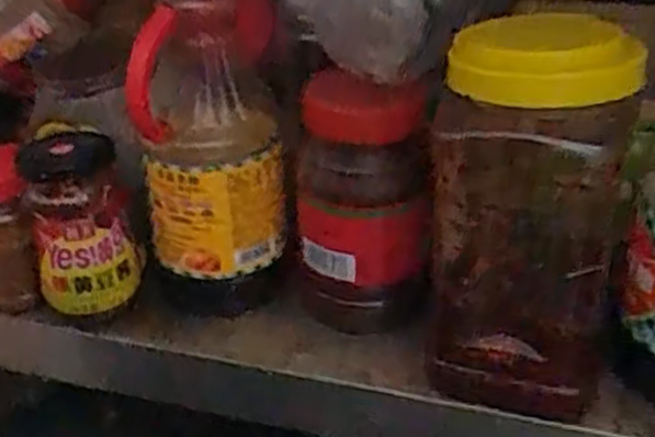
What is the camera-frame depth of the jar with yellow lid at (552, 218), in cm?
46.5
